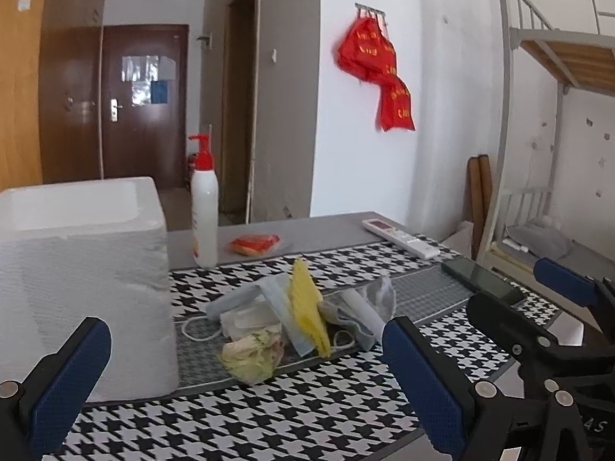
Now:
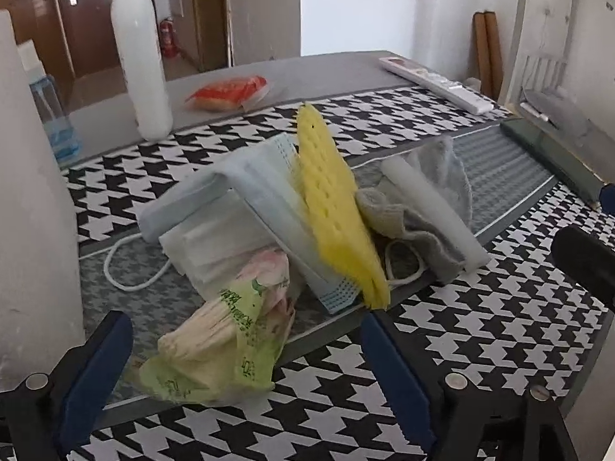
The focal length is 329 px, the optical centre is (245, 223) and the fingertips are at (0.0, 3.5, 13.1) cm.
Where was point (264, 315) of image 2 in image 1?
[269, 346]
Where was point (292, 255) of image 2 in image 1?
[284, 326]
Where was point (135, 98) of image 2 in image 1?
[199, 240]
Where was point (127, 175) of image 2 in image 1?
[190, 286]
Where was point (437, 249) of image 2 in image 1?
[357, 329]
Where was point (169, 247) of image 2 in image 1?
[224, 320]
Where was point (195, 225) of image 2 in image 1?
[241, 309]
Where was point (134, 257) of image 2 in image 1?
[199, 327]
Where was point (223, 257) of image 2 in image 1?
[252, 327]
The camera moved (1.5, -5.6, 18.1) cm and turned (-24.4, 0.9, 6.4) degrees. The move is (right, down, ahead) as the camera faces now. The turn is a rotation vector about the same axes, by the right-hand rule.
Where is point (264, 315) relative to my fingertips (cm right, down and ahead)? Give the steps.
Same point in image 1: (269, 346)
Lens distortion: too large to triangulate
Estimated depth ≈ 12.9 cm
Right of the camera = (x - centre x) × depth / focal length = (264 - 245) × 12.9 / 329 = 0.7 cm
Down from the camera = (y - centre y) × depth / focal length = (315 - 223) × 12.9 / 329 = 3.6 cm
Offset = (right, down, depth) - fingertips = (0.7, 3.6, 12.9) - (0.0, 3.5, 13.1) = (0.7, 0.1, -0.2) cm
Would the fingertips close on that exact spot? yes
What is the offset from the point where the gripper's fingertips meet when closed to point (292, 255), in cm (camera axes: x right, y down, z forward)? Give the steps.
Same point in image 1: (284, 326)
Lens distortion: too large to triangulate
Estimated depth ≈ 13.9 cm
Right of the camera = (x - centre x) × depth / focal length = (292 - 245) × 13.9 / 329 = 2.0 cm
Down from the camera = (y - centre y) × depth / focal length = (255 - 223) × 13.9 / 329 = 1.4 cm
Offset = (right, down, depth) - fingertips = (2.0, 1.4, 13.9) - (0.0, 3.5, 13.1) = (2.0, -2.1, 0.8) cm
Would the fingertips close on that exact spot? no
